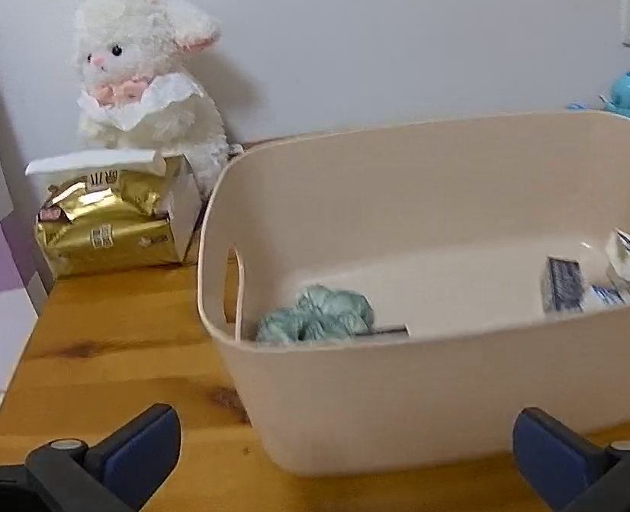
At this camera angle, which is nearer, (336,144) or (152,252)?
(336,144)

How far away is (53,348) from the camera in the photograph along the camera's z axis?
0.43 metres

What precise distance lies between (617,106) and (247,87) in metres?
0.44

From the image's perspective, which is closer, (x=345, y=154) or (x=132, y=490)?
(x=132, y=490)

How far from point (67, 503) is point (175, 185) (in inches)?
17.61

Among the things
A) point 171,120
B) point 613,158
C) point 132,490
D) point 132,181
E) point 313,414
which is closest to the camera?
point 132,490

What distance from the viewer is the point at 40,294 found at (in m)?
0.69

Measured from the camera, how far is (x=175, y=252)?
48.9 centimetres

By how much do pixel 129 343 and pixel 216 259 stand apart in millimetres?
158

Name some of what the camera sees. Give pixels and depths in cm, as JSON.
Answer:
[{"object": "wooden table", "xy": [120, 359], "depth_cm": 40.9}, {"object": "teal scrunchie", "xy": [318, 313], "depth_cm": 37.7}, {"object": "gold packet", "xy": [108, 233], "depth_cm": 47.7}, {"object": "beige plastic bin", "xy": [470, 390], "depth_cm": 23.8}, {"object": "white plush lamb", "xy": [150, 85], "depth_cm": 52.1}]

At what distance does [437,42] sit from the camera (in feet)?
2.04

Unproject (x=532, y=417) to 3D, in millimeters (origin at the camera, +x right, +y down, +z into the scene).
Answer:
(53, 39, 128)

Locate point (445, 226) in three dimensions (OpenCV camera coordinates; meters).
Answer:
(0.098, -0.023, 0.422)

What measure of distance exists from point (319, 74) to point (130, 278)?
1.061 ft

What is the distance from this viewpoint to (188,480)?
315 millimetres

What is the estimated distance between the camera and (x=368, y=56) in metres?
0.63

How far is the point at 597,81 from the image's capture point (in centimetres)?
64.7

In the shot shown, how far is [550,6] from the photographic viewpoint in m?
0.59
